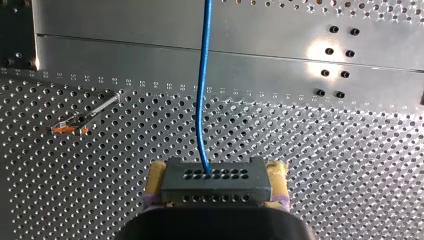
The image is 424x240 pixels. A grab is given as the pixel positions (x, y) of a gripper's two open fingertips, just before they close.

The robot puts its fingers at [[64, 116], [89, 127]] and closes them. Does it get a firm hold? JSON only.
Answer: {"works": false, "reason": "too_narrow"}

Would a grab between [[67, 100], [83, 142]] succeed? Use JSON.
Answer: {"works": true}

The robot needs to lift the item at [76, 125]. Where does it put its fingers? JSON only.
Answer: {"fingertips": [[75, 109], [78, 134]]}

